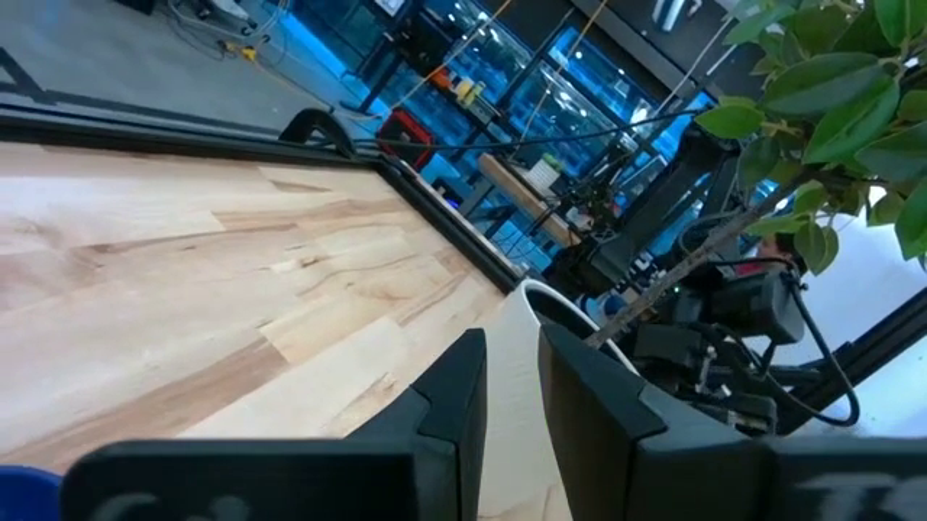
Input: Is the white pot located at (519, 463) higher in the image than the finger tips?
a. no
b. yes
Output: a. no
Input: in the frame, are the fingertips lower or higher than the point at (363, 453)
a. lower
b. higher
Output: b. higher
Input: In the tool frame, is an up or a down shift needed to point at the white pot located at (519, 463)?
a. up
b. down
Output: b. down
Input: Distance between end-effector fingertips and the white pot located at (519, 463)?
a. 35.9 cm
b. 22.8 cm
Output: b. 22.8 cm
